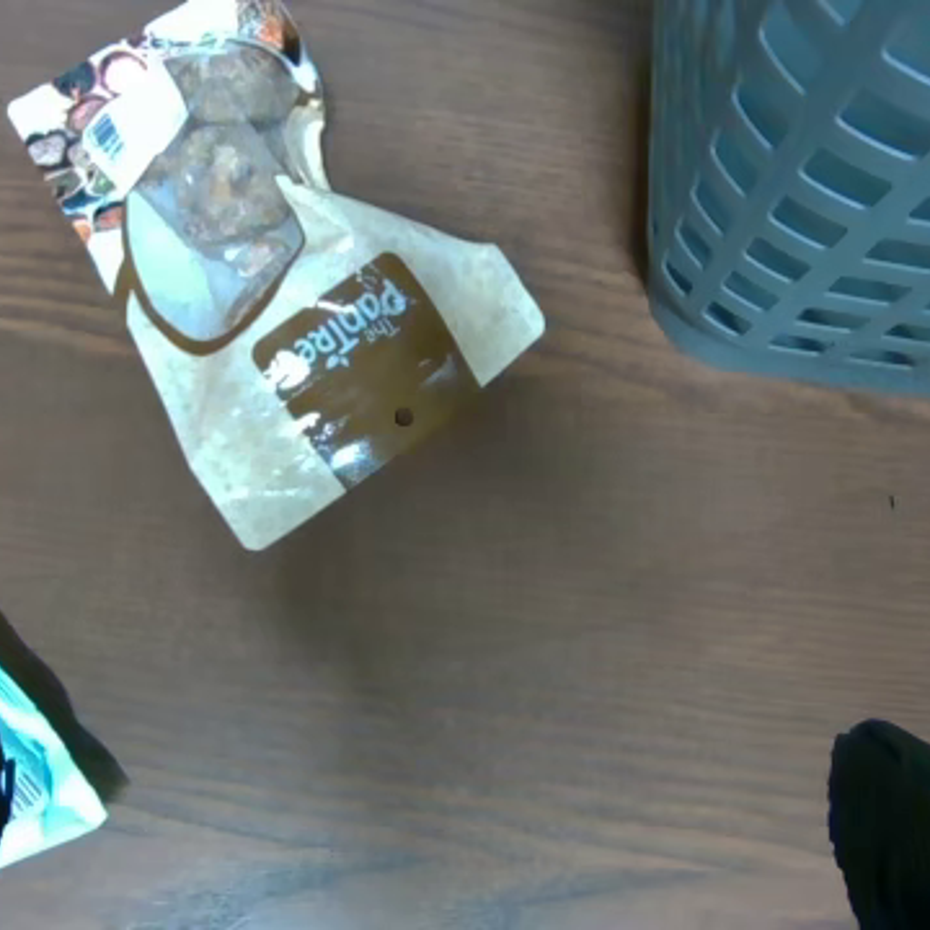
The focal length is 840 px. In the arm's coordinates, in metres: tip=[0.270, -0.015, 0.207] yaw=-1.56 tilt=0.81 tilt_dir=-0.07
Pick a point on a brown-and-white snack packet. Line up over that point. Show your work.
Brown-and-white snack packet: at (326, 321)
Where the gripper would land: (368, 771)
Offset right in the picture ~ -0.021 m
Offset up in the picture ~ 0.158 m
Picture right, in the arm's axes = (cos(yaw), sin(yaw)) = (cos(-1.56), sin(-1.56)) = (0.011, -1.000)
Picture up, in the arm's axes = (-sin(yaw), cos(yaw)) = (1.000, 0.011)
Move = offset right * picture right + offset up * picture up = -0.021 * (0.011, -1.000) + 0.158 * (1.000, 0.011) = (0.158, 0.023) m
Target = tip + move = (0.270, -0.015) + (0.158, 0.023) = (0.428, 0.008) m
Length of the move = sqrt(0.158**2 + 0.023**2) = 0.160 m
Lined up before the move (within 0.02 m)? 0.160 >= 0.02, so no
